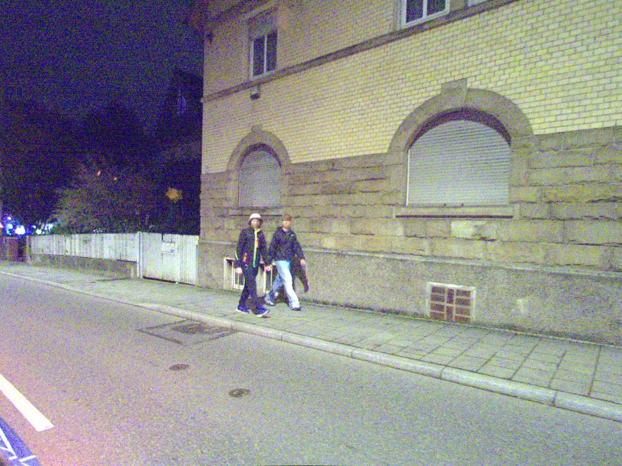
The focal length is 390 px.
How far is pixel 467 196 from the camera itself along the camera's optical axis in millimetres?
6223

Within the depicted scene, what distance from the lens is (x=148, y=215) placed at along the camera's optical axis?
15452 mm

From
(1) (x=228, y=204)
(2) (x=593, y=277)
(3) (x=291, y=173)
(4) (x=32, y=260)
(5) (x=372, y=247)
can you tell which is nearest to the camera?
(2) (x=593, y=277)

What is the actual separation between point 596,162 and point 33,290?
44.4 feet

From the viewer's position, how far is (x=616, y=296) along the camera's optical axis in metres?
4.79

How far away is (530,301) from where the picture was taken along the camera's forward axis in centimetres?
538

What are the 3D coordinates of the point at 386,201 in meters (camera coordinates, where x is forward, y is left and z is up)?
(6.89, -1.33, 0.54)

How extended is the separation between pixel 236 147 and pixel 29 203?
2727 centimetres

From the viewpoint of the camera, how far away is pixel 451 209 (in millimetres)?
6111

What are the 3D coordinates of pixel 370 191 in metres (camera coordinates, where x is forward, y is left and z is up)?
(7.11, -1.08, 0.74)

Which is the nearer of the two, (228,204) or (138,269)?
(228,204)

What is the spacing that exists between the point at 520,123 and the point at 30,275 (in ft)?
56.6

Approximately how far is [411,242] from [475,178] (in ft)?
4.59

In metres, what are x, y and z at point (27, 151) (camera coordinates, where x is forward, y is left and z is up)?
(26.37, 19.55, 5.46)

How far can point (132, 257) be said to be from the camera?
1311 centimetres

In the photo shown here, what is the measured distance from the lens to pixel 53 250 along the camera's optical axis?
18.6 metres

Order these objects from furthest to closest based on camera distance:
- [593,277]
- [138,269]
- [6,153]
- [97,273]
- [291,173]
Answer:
[6,153] → [97,273] → [138,269] → [291,173] → [593,277]

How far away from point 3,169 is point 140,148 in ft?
47.3

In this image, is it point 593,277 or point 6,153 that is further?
point 6,153

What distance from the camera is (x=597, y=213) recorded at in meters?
4.99

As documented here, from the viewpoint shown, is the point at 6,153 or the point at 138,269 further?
the point at 6,153

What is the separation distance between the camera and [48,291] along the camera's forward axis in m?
11.0

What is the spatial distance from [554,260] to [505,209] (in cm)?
91
